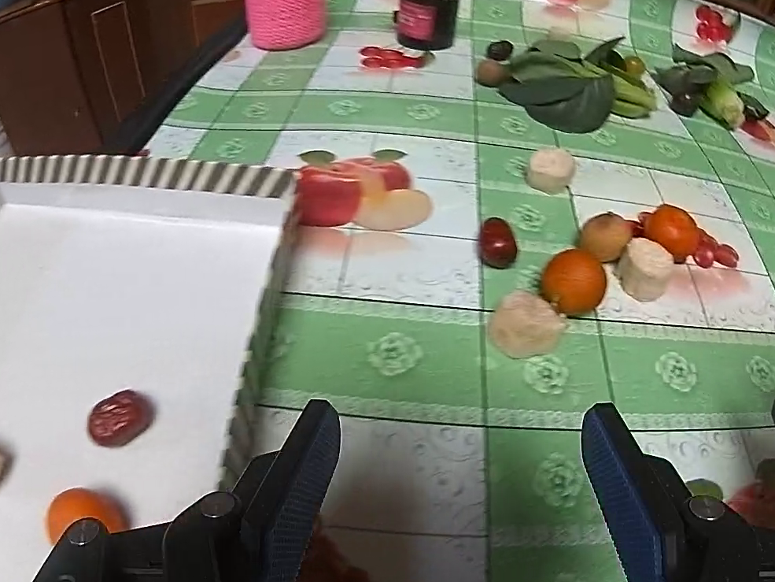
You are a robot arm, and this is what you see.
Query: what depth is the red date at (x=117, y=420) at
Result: 15.0 cm.
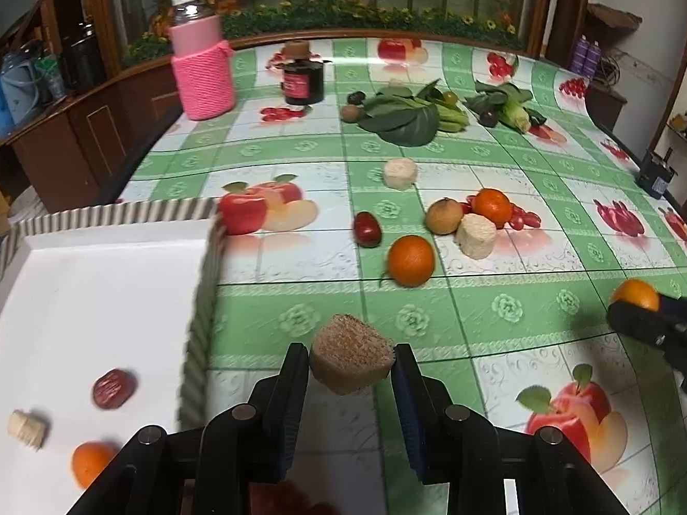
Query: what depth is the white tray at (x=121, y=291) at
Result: 18.5 cm.
